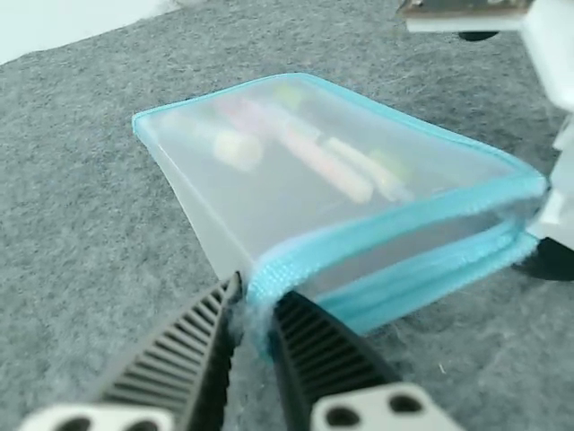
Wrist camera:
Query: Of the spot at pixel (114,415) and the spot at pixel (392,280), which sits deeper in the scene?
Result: spot at pixel (392,280)
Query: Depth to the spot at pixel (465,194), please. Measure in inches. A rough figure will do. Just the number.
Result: 6
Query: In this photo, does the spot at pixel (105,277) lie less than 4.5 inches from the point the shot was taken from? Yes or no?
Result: No.
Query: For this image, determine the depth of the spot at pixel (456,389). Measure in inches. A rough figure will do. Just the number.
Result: 6
